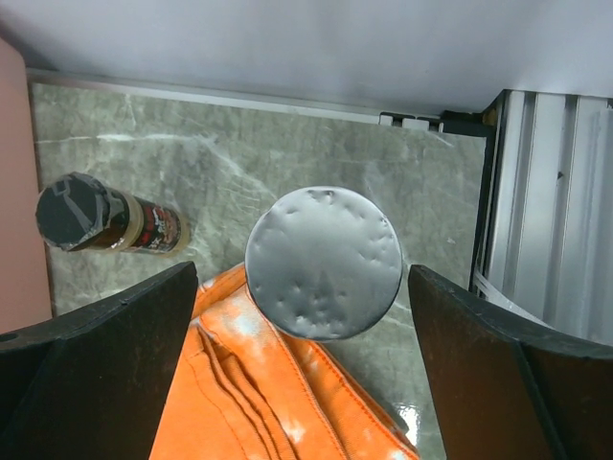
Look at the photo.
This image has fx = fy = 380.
| d(the grey-capped bottle at (105, 222), the folded orange cloth at (249, 402)) (centimeters) | 14.2 |
| the grey-capped bottle at (105, 222) vs the spot at (197, 18) nearer camera | grey-capped bottle at (105, 222) |
| distance camera to the round silver lid at (323, 261) (centimeters) | 13.1 |
| lens-to-spot at (494, 301) distance (centimeters) | 26.6 |
